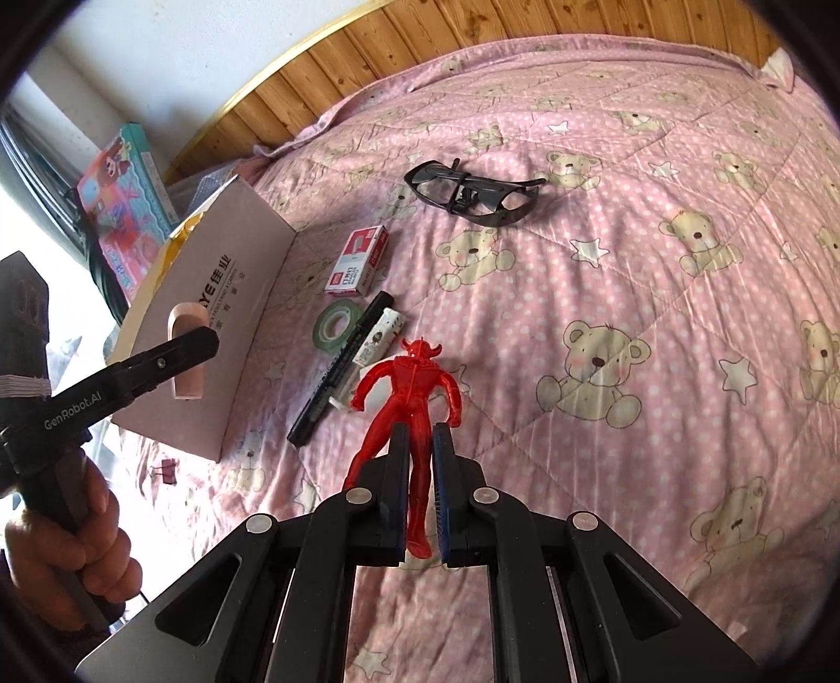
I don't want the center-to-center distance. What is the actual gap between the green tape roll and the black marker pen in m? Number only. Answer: 0.011
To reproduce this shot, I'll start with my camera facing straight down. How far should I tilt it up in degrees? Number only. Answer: 39
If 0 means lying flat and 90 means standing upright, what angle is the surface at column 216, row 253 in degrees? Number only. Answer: 88
